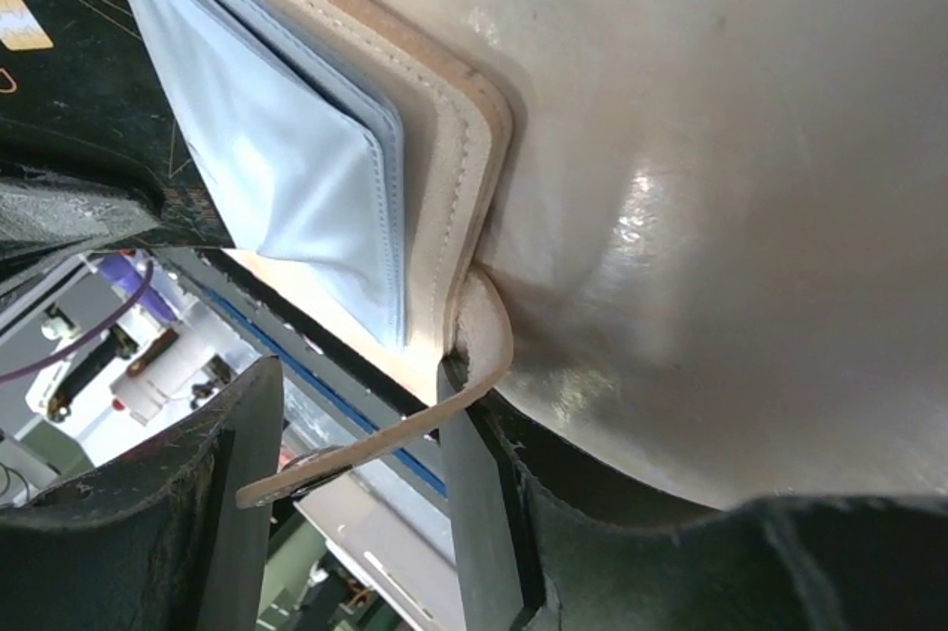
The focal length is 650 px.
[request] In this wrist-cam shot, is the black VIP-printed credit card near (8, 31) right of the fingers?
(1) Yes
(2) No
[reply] (2) No
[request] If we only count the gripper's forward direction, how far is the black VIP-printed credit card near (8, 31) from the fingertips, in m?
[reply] 0.023 m.
